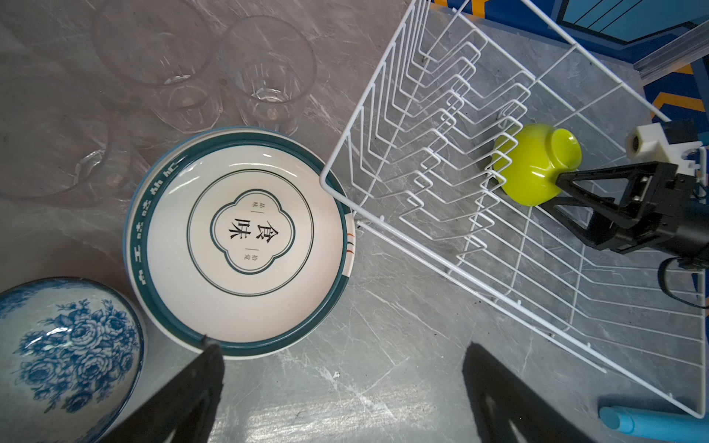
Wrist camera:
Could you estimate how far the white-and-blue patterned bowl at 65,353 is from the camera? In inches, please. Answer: 8.4
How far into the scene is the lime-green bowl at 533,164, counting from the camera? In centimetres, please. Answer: 31.6
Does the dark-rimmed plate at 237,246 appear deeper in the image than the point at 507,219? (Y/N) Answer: N
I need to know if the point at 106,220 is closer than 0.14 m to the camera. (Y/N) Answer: N
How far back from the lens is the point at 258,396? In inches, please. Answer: 9.9
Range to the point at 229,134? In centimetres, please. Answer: 24.3
